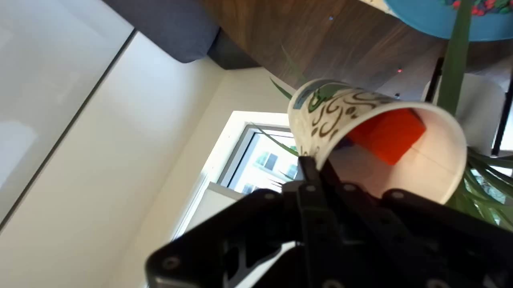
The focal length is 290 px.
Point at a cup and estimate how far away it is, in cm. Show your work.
Pixel: (332, 106)
Edge pixels: (289, 122), (464, 165)
Size in the image = sqrt((464 - 289)^2 + (165 - 122)^2) = 180 px
True size: about 11.0 cm
Depth = focal length * true size / size in the image = 290 * 11.0 / 180 = 17.7 cm
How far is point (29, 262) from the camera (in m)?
1.576
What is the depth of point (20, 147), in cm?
150.6
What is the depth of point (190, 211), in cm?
174.8
